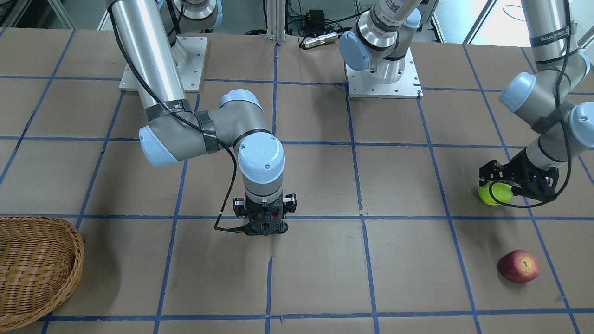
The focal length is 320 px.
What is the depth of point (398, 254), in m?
0.823
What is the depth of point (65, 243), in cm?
77.2
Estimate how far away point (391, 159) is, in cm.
95.9
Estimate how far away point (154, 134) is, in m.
0.548
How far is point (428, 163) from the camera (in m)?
0.957
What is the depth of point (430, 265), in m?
0.808
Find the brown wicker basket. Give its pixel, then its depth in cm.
(41, 257), 75.8 cm
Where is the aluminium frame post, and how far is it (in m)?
(276, 9), 1.089 m
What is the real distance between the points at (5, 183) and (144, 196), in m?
0.372
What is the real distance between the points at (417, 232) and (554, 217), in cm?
39.7
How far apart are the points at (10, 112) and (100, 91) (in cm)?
25.7
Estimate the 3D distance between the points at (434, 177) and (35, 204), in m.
1.085
